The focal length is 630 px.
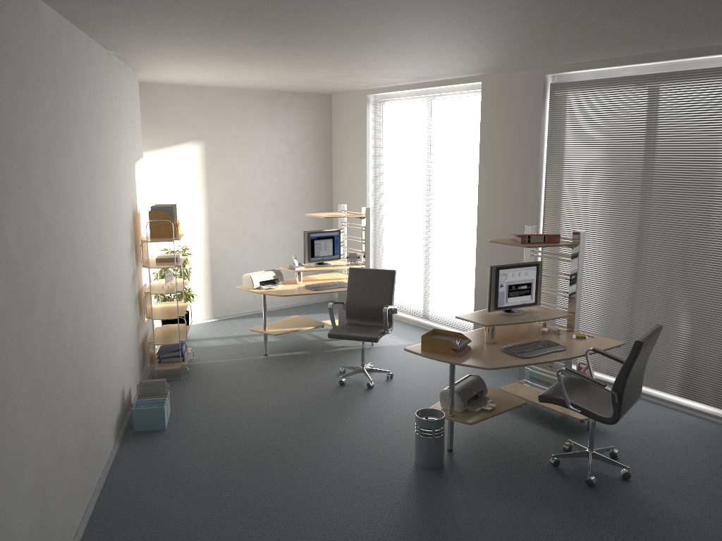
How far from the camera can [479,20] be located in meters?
3.85

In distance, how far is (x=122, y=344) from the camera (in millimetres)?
5151

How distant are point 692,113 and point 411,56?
7.69 ft

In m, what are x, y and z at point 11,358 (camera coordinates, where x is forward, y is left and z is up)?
(2.73, 1.53, -0.38)

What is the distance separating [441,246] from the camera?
7747 millimetres

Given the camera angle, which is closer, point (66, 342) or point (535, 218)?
point (66, 342)

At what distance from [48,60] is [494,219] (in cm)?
465

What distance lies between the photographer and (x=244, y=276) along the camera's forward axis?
268 inches

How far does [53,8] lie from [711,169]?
15.9ft

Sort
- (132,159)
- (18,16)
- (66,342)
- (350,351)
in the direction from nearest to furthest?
1. (18,16)
2. (66,342)
3. (132,159)
4. (350,351)

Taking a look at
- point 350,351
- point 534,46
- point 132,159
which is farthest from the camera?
point 350,351

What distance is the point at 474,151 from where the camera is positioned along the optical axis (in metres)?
7.14

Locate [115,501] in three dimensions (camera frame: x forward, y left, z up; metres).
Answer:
(3.99, 1.57, -1.48)

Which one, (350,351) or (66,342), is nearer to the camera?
(66,342)

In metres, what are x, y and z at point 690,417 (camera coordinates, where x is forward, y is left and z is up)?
(5.24, -2.76, -1.23)

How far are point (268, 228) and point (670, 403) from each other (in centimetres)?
533

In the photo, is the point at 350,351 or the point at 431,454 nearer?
the point at 431,454

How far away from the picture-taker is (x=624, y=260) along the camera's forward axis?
225 inches

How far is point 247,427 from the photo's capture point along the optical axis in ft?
16.6

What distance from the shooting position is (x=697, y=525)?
12.3 feet

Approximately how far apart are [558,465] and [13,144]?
12.8 ft

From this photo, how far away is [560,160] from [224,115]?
4211 millimetres

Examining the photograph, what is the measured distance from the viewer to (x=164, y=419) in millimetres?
5011
